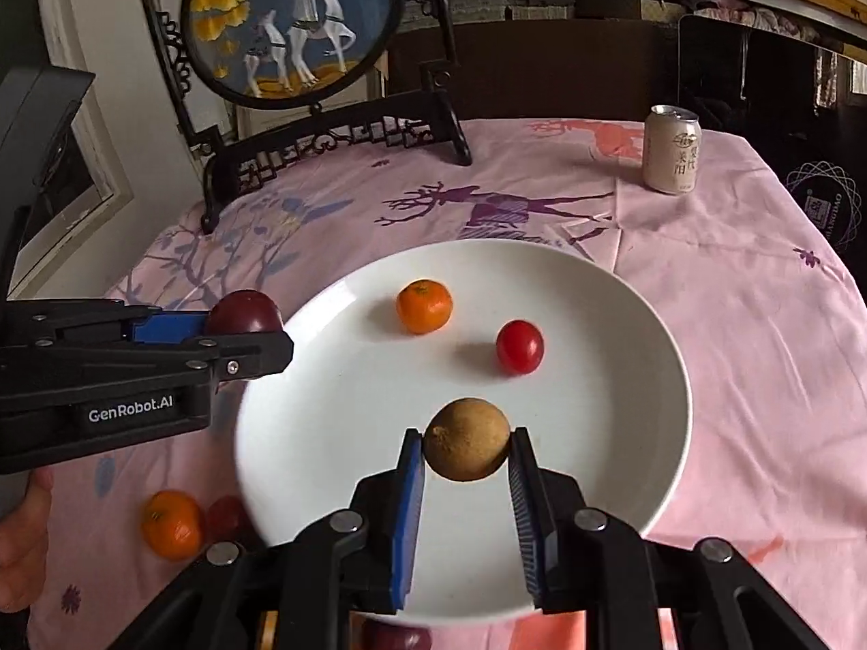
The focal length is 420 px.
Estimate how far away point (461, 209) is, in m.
0.408
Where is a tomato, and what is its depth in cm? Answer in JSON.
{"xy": [519, 345], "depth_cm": 24.0}
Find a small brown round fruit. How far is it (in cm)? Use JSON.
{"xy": [467, 438], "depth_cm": 11.6}
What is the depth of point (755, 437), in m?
0.198
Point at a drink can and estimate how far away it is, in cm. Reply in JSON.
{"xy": [672, 148], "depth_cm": 37.0}
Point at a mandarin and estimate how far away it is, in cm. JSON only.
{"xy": [423, 305], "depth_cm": 27.1}
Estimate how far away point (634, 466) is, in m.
0.189
